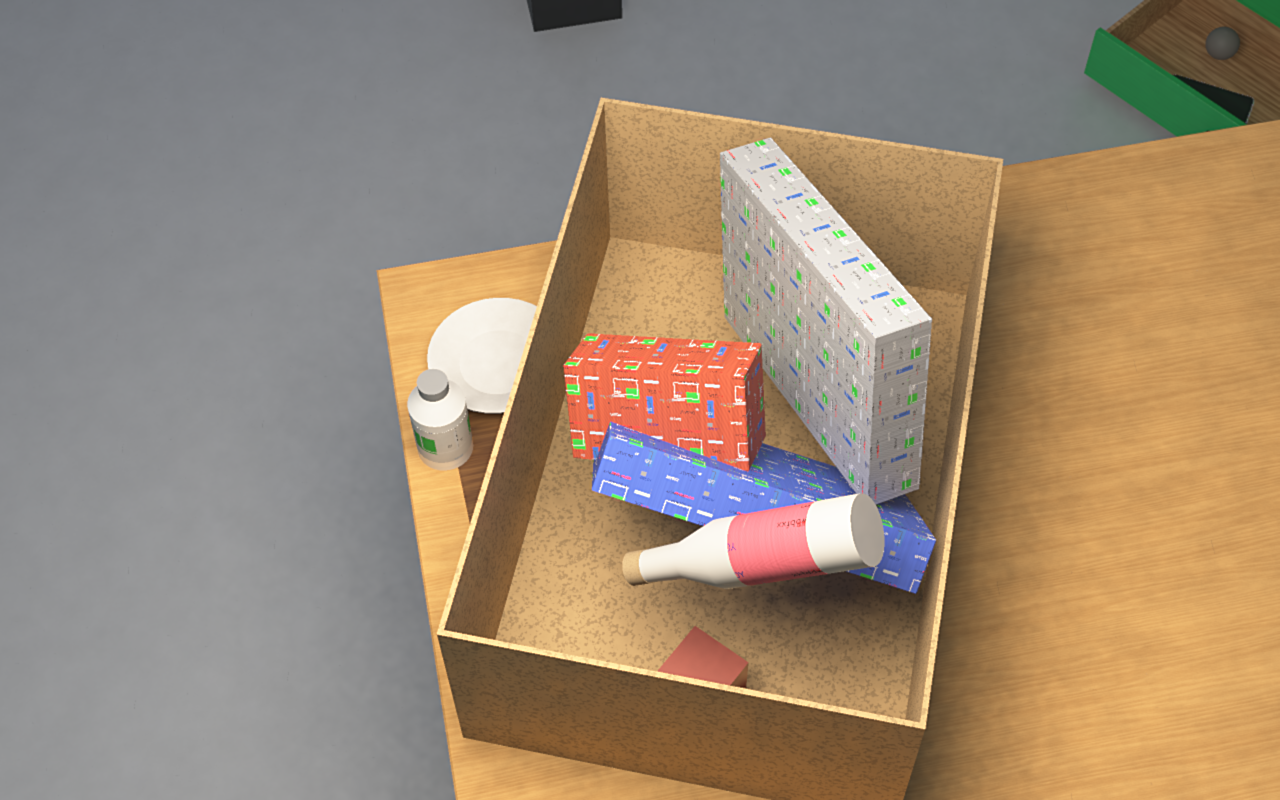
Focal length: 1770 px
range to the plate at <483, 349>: 1.86 metres.
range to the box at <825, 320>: 1.52 metres.
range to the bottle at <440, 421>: 1.71 metres.
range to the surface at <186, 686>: 2.47 metres.
